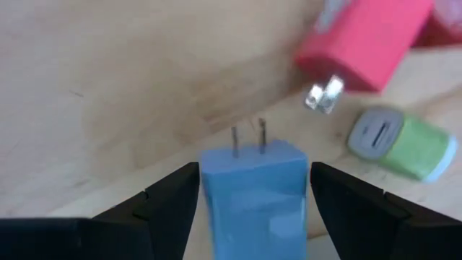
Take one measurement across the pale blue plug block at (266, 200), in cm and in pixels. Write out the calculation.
Actual size ≈ 4.0 cm
Opposite edges: (206, 200), (305, 200)
Apparent size = 305 − 206 = 99 px
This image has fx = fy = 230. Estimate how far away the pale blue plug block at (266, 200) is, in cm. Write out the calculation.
Depth = focal length × actual size / apparent size = 230 × 4.0 / 99 = 9.3 cm
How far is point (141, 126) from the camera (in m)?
0.107
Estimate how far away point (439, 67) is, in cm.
13.1
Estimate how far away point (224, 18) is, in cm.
10.3
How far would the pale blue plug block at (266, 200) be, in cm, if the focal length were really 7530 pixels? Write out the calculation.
Depth = focal length × actual size / apparent size = 7530 × 4.0 / 99 = 304.2 cm
